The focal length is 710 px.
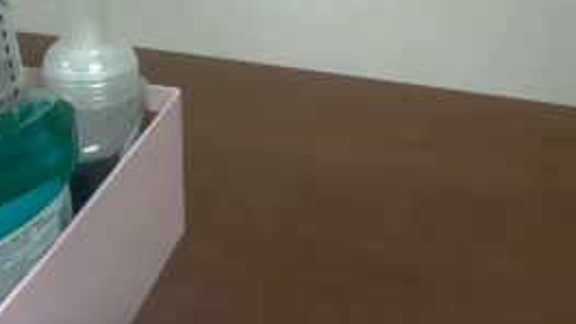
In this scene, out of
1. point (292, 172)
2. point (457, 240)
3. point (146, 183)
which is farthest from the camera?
point (292, 172)

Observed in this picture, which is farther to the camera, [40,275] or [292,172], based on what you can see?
[292,172]

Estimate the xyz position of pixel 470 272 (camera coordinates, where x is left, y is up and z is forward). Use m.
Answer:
(-0.103, -0.062, 0.399)

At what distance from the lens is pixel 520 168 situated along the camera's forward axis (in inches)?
19.94

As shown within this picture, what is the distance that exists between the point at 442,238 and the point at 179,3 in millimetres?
345

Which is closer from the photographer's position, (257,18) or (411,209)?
(411,209)

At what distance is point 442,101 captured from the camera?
597 millimetres

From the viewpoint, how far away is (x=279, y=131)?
1.753ft

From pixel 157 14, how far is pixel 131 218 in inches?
14.35

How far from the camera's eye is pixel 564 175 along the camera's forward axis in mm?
501

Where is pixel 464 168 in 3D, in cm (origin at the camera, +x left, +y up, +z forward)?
(-12.5, -0.4, 50.2)

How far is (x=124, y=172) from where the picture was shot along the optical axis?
1.026 feet

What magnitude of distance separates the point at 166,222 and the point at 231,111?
191 mm

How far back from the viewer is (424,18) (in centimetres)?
59.8

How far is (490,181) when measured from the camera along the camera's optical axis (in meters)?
0.49

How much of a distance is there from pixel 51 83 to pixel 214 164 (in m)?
0.18

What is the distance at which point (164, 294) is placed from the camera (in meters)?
0.37

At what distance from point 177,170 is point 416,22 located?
301 mm

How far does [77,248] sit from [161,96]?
0.404 ft

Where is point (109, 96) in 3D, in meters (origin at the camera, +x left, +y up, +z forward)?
(0.079, 0.029, 0.314)

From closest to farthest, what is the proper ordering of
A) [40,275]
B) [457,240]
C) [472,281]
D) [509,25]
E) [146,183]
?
[40,275] < [146,183] < [472,281] < [457,240] < [509,25]

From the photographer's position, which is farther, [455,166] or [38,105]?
[455,166]

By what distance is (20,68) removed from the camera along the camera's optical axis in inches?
9.52
